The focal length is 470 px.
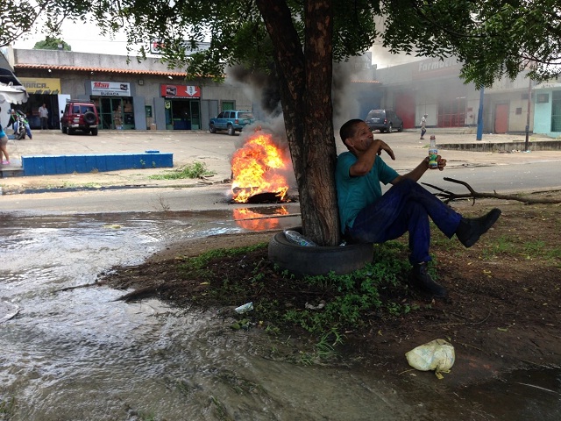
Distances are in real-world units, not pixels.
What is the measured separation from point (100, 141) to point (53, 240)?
2266 cm

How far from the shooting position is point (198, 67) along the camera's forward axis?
589 centimetres

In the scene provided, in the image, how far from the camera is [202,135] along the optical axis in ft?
112

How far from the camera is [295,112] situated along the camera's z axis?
407cm

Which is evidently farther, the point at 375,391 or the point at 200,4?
the point at 200,4

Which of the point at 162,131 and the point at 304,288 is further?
the point at 162,131

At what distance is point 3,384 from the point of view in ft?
8.70

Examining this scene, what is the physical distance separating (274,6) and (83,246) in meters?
3.77

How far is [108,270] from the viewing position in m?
4.88

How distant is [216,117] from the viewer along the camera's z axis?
36031 mm

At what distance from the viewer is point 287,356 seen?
2.94 metres

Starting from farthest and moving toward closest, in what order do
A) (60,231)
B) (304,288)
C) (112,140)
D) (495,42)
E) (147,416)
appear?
1. (112,140)
2. (60,231)
3. (495,42)
4. (304,288)
5. (147,416)

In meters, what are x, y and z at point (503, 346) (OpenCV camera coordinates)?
(1.47, 0.90, 3.09)

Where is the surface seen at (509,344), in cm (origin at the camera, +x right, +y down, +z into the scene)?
(152, 89, 311)

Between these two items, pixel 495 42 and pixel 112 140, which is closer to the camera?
pixel 495 42

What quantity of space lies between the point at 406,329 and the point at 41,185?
11.8m

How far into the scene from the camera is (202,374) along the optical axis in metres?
2.74

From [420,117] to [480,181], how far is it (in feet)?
108

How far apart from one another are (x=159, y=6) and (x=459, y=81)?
35.1 m

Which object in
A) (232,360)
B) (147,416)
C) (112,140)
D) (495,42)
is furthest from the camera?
(112,140)

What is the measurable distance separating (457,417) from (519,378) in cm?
66

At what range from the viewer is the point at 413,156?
2072 cm

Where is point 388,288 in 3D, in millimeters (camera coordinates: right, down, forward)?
(867, 628, 3746)
